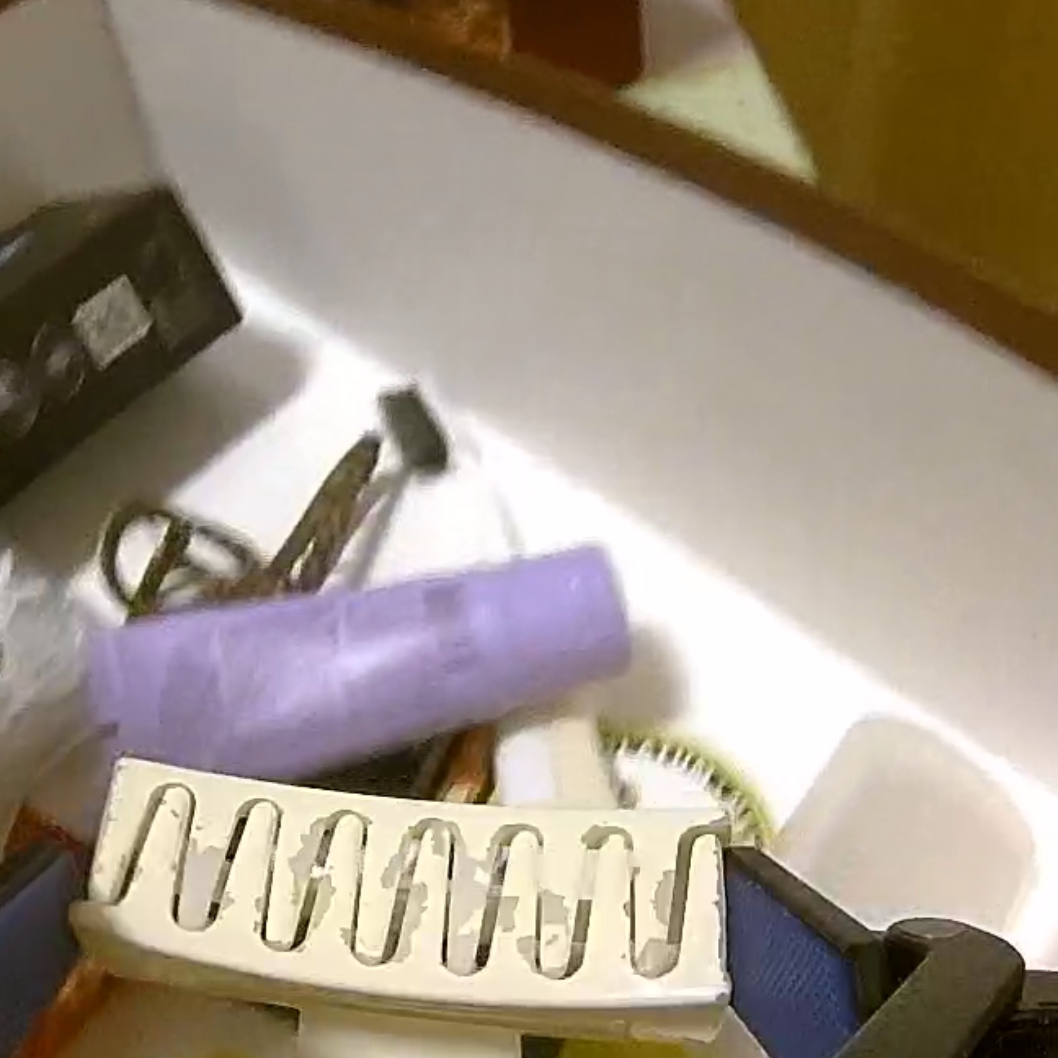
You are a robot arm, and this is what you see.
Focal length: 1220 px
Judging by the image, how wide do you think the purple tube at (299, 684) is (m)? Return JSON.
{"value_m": 0.034}
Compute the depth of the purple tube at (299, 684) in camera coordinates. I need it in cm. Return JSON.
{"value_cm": 24.4}
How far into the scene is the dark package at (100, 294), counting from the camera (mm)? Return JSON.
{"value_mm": 295}
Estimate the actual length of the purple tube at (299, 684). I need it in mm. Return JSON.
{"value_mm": 112}
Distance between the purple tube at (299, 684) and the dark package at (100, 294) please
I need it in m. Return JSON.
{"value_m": 0.119}
